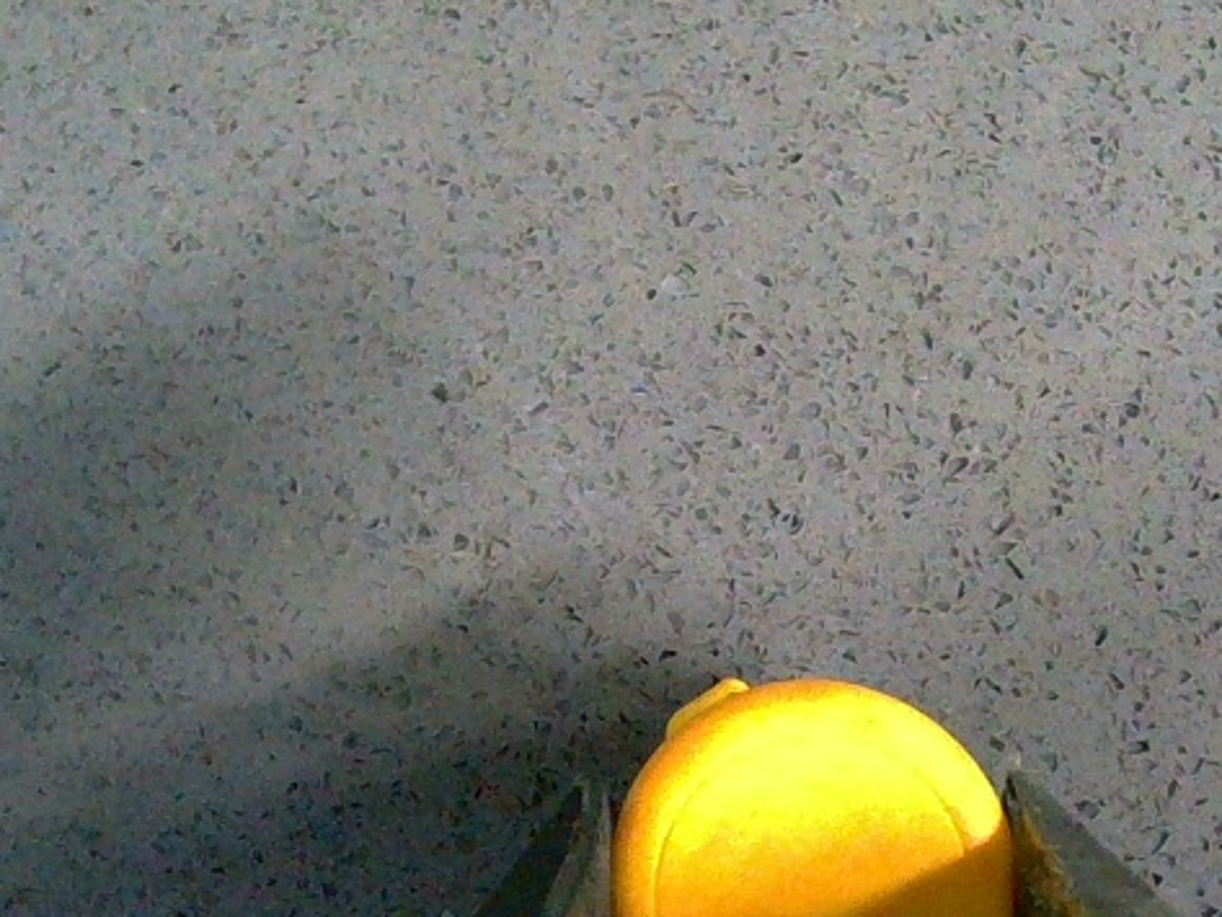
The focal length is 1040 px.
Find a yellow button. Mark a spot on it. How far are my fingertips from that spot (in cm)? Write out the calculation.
Where the fingertips would meet: pixel (792, 811), depth: about 10.2 cm
Yellow button: pixel (815, 848), depth: about 9.1 cm
Forward = object depth - fingertip depth = 9.1 - 10.2 = -1.1 cm
Right of the fingertips: about 0.1 cm
Down from the fingertips: about 0.1 cm
Total distance = sqrt(forward^2 + right^2 + down^2) = sqrt((-1.1)^2 + 0.1^2 + 0.1^2) = 1.1 cm
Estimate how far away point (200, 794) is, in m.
0.172
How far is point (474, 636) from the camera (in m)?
0.176
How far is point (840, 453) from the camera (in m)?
0.179
